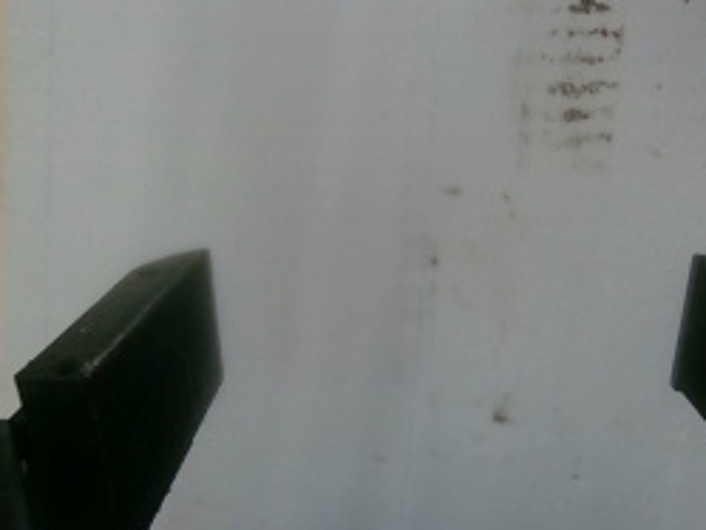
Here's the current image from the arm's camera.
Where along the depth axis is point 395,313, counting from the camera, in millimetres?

275 mm from the camera.

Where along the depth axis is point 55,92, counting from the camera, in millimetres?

292 mm from the camera.

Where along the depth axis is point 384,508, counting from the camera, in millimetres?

283 mm from the camera.

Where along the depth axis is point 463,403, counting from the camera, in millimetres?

273 mm from the camera.

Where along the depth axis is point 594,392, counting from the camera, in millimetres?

264 mm from the camera.

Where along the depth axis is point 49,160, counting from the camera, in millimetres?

296 mm from the camera.

